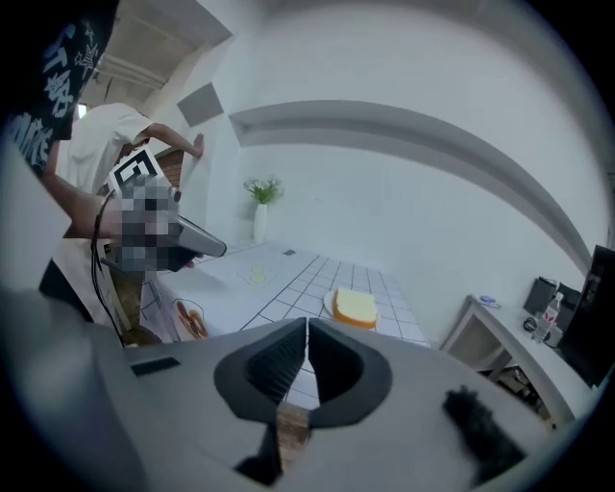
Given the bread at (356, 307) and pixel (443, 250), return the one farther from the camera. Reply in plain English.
Farther: pixel (443, 250)

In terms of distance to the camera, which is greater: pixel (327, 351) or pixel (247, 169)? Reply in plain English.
I'd go with pixel (247, 169).

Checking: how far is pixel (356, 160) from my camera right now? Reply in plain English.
The depth is 61.9 cm.

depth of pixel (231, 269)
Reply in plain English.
About 43.0 cm.

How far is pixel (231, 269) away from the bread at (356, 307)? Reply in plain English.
Just about 38.8 cm.

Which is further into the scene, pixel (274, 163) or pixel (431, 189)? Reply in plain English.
Pixel (274, 163) is further.

